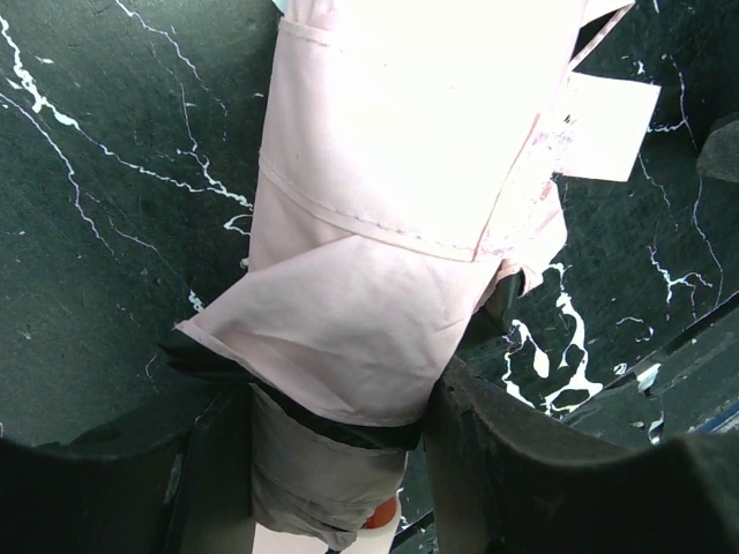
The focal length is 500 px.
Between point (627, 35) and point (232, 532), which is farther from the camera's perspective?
point (627, 35)

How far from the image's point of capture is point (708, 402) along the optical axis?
9.67 inches

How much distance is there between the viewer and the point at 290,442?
10.9cm

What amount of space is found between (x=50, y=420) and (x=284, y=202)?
10.4 cm

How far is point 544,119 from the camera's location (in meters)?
0.089

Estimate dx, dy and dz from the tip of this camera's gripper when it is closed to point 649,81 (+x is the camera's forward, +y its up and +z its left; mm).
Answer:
(11, 81, -96)

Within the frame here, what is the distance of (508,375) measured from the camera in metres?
0.192

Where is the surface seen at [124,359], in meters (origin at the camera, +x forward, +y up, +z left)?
(0.138, -0.023, 0.070)

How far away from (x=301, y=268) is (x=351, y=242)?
0.033 ft

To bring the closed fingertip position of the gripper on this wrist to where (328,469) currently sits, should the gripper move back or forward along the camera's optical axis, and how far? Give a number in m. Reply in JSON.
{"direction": "back", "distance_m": 0.038}

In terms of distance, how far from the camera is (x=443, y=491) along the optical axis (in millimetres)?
104

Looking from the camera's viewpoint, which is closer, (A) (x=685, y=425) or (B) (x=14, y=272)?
(B) (x=14, y=272)

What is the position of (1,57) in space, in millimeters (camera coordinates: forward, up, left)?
(103, 47, 79)

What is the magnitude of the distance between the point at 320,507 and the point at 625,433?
0.175 metres

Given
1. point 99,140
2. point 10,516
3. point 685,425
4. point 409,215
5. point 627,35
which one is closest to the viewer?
point 10,516

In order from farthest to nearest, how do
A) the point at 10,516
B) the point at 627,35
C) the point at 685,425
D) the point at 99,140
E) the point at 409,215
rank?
the point at 685,425 > the point at 627,35 > the point at 99,140 > the point at 409,215 > the point at 10,516

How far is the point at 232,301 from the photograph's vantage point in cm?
9.6

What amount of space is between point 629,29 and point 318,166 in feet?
0.395

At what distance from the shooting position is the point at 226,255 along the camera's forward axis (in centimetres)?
13.7

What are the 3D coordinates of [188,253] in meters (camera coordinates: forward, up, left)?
(0.133, 0.006, 0.049)

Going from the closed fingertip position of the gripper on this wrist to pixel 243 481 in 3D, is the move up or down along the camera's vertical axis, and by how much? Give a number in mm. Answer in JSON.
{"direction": "down", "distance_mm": 24}

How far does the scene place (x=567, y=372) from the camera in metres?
0.202

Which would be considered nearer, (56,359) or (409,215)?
(409,215)

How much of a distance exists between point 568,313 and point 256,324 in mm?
134

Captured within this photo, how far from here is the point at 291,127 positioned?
87 mm

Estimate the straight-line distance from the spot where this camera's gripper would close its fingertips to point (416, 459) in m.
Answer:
0.072
